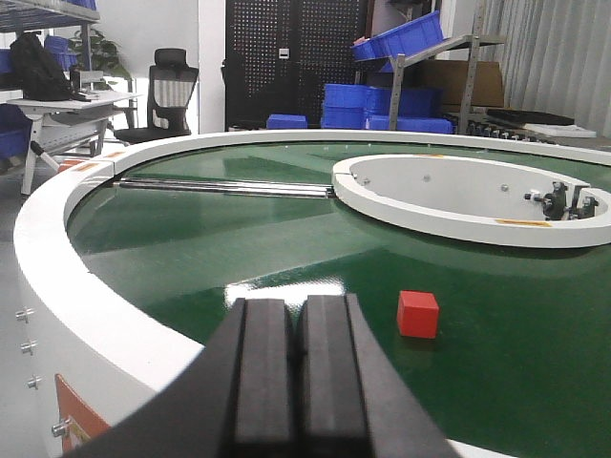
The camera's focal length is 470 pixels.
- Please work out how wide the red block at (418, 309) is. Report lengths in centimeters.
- That'd be about 4.0 cm.
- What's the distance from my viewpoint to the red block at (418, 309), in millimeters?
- Around 484 mm.
